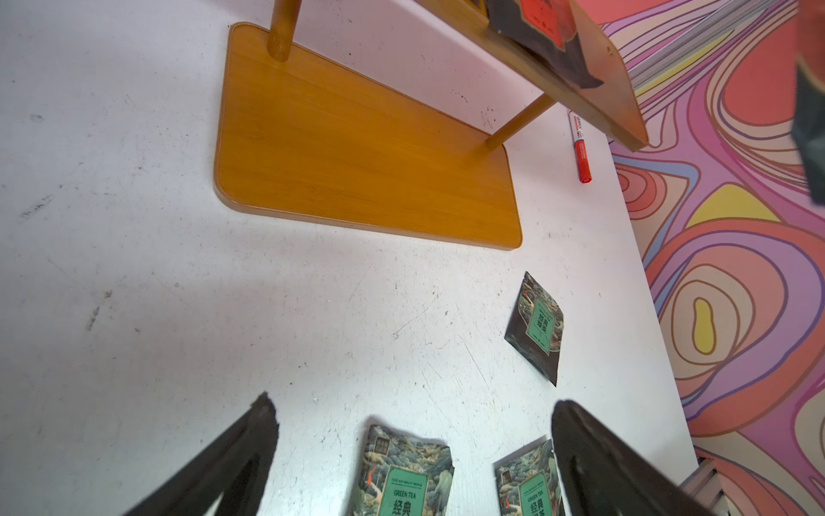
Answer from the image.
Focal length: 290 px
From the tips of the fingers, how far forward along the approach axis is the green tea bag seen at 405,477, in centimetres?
4.4 cm.

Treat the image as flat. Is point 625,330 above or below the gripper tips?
Above.

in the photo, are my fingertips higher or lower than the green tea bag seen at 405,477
Higher.

